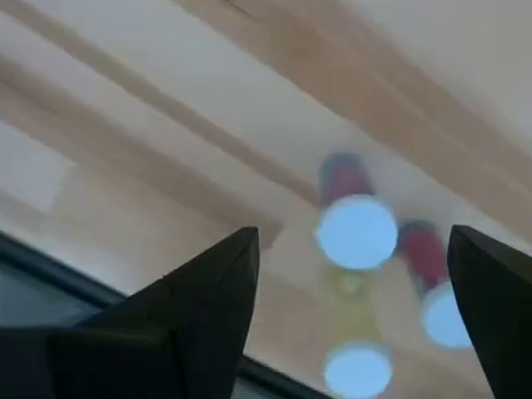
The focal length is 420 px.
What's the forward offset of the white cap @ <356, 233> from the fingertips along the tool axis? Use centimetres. Close to 3.0 cm.
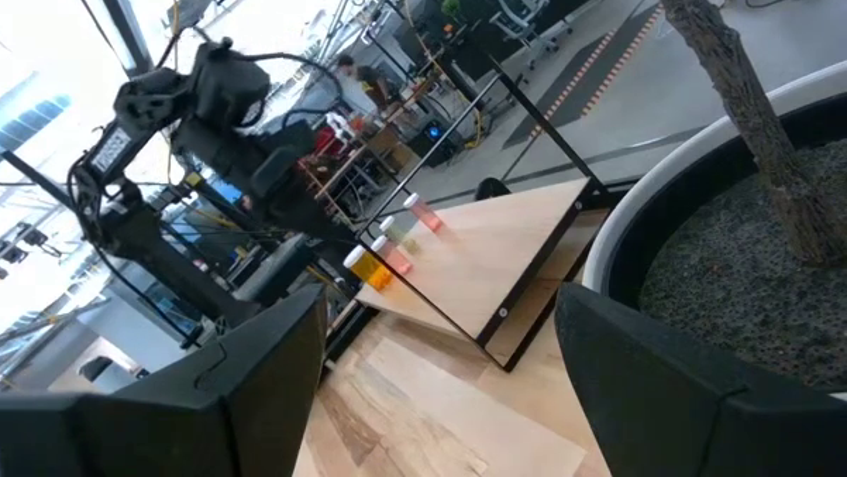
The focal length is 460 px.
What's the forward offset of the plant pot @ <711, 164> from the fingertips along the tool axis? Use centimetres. Close to 8.3 cm.
